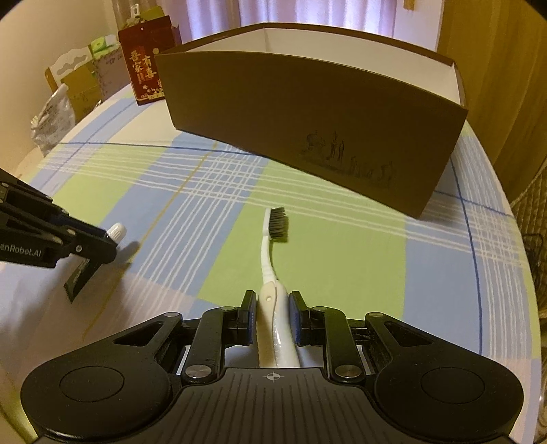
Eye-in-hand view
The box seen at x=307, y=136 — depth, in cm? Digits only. 22.2
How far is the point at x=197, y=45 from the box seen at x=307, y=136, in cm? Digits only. 23.7
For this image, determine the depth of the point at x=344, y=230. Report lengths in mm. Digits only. 211
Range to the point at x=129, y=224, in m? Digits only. 0.227
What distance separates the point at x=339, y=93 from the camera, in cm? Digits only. 17.0
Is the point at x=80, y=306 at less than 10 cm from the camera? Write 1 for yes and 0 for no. 0
